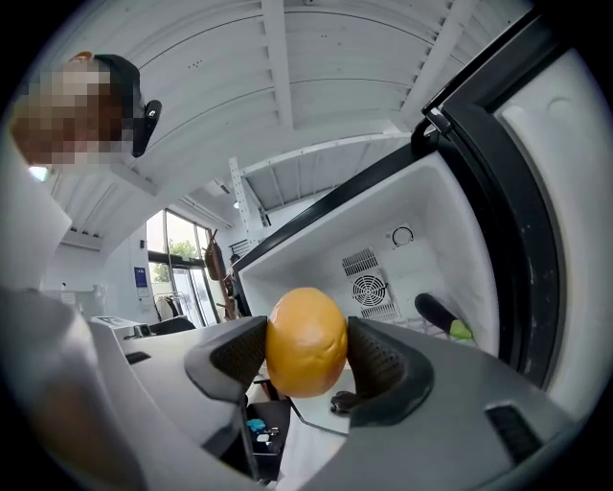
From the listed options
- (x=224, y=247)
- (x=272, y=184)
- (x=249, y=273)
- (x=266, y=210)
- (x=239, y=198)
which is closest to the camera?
(x=249, y=273)

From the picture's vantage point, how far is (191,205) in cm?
418.4

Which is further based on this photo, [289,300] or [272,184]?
[272,184]

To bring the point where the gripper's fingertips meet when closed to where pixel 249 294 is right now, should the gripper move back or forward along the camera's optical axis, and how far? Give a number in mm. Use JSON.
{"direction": "forward", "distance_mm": 185}

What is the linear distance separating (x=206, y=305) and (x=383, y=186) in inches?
224.18

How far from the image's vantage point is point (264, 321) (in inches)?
3.99

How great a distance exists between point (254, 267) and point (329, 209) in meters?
0.19

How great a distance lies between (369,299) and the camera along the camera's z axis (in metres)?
0.33

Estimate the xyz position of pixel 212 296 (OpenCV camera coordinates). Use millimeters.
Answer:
(-3490, 1876, 4582)

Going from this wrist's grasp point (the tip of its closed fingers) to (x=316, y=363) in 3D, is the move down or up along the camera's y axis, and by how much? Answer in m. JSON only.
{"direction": "down", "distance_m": 0.029}

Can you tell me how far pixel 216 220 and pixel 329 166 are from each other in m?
6.13

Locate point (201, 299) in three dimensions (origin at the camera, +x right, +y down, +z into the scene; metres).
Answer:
(-3.508, 1.792, 4.007)

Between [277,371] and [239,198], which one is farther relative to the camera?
[239,198]

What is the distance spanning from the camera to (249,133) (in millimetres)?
1370

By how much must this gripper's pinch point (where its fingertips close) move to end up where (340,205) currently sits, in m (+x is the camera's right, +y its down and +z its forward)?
(0.045, -0.099, 0.052)

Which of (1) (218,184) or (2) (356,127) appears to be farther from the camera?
(1) (218,184)

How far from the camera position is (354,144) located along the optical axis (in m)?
0.83

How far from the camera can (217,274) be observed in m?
0.89

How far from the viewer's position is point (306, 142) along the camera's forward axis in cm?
149.1

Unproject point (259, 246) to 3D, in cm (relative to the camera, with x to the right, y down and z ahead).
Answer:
(-8.5, 0.2, 24.6)

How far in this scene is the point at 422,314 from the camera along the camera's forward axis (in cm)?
22.9

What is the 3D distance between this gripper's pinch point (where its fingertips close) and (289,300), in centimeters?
1.2

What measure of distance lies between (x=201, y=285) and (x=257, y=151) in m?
4.89

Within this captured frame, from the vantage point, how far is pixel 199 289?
13.503 feet

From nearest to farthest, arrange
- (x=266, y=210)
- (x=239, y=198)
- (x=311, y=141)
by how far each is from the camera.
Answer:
(x=239, y=198)
(x=266, y=210)
(x=311, y=141)

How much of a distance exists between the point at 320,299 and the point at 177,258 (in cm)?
521.9

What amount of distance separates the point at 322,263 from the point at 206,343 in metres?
0.37
